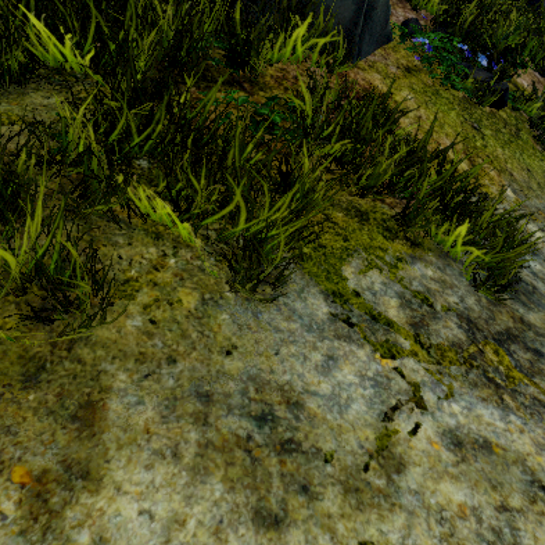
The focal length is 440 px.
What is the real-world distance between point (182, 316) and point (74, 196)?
67 cm

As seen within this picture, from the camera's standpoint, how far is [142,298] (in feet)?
4.46

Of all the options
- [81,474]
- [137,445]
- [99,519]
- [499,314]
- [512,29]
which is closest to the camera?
[99,519]

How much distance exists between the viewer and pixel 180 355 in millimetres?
1242

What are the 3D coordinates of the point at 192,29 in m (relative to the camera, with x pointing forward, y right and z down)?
(2.59, -0.45, -1.35)

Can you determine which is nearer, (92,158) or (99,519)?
(99,519)

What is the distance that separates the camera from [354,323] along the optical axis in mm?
1548

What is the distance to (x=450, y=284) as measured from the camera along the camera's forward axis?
193cm

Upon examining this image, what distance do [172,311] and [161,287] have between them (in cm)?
10

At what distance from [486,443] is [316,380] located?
1.75ft

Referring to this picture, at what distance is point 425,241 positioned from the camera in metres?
2.16

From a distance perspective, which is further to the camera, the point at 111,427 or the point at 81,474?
the point at 111,427

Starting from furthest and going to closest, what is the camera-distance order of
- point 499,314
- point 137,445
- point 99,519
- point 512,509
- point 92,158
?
point 499,314, point 92,158, point 512,509, point 137,445, point 99,519

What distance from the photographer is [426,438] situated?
4.07 ft

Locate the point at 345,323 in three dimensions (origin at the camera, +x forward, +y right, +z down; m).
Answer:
(1.54, 0.26, 0.18)

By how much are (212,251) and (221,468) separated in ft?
2.60

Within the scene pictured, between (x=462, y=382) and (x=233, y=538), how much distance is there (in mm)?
943

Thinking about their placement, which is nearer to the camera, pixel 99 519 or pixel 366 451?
pixel 99 519

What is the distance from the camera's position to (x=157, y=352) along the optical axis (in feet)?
4.04

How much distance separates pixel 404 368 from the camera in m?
1.45

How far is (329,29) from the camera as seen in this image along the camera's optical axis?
3.09 metres

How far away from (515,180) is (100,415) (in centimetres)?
351

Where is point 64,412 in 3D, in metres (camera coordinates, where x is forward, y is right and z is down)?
(1.04, -0.50, 0.34)
